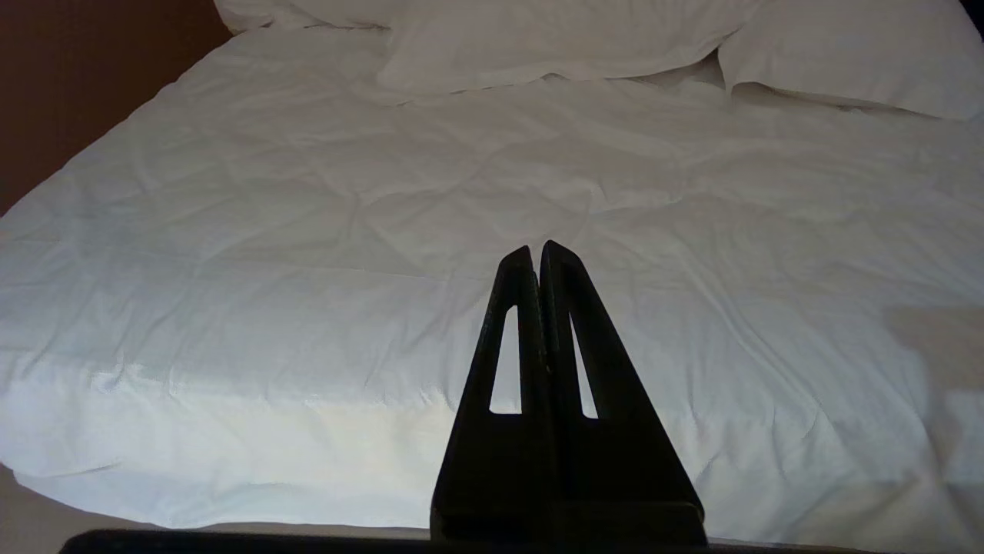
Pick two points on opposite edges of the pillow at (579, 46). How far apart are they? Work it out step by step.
True size: about 59.2 cm
Edge pixels: (390, 46), (716, 46)
Size in the image = 716 - 390 = 326 px
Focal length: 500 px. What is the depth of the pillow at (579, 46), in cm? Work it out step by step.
Distance from the camera = focal length * true size / size in the image = 500 * 59.2 / 326 = 90.8 cm
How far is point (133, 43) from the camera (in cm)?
172.1
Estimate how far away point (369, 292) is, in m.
0.551
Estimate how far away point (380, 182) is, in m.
0.702
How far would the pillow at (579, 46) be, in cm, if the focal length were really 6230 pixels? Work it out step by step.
Distance from the camera = focal length * true size / size in the image = 6230 * 59.2 / 326 = 1131.3 cm
